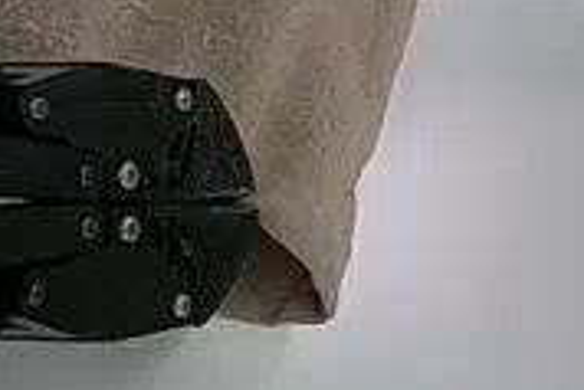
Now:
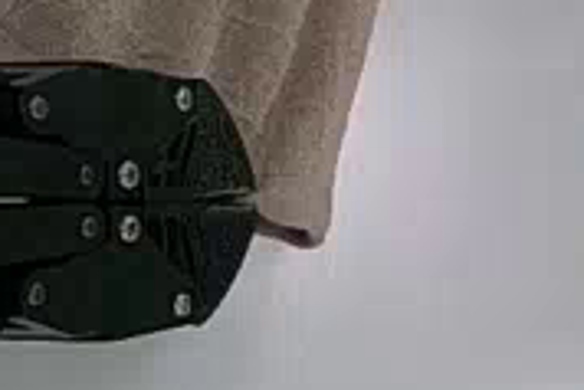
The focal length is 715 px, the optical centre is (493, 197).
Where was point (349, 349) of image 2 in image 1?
out of view
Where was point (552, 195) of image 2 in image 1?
[572, 294]
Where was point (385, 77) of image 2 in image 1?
[406, 183]
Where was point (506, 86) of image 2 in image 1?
[529, 186]
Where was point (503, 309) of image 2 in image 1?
out of view
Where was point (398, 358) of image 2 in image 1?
out of view
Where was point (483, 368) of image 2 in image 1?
out of view
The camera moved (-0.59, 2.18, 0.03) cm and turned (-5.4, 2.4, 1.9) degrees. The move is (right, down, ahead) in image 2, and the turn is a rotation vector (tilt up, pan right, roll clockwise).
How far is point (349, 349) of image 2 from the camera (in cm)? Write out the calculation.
Match in image 1: out of view, so can't triangulate
Depth by eye ≈ 30.4 cm
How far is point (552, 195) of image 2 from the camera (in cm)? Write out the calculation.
Match in image 1: (572, 294)
Lens distortion: small
With the camera's turn undone = (572, 294) rotated by (5.4, -2.4, -1.9) degrees = (543, 224)
Disparity in y = 224 − 195 = 29 px
Pixels from centre = 224 − 197 = 27 px
Depth = (focal length × move down − pixels from centre × move ahead) / disparity = (715 × 2.18 − 27 × 0.03) / 29 = (1558.7 − 0.81) / 29 = 1557.89 / 29 = 53.7 cm
